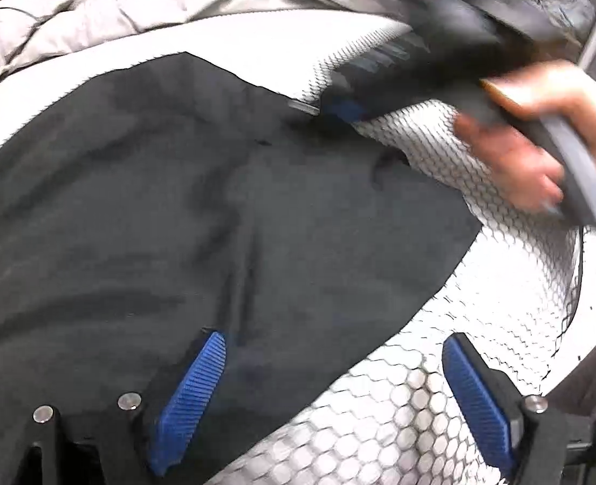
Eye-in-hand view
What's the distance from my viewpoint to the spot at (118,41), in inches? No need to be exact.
approx. 14 in
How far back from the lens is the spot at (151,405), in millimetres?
approx. 73 mm
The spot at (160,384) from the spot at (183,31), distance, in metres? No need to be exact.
approx. 0.44 m
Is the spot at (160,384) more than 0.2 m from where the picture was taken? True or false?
false
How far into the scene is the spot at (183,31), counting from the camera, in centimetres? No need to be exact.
approx. 36 cm
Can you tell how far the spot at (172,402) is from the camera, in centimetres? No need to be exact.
approx. 8 cm
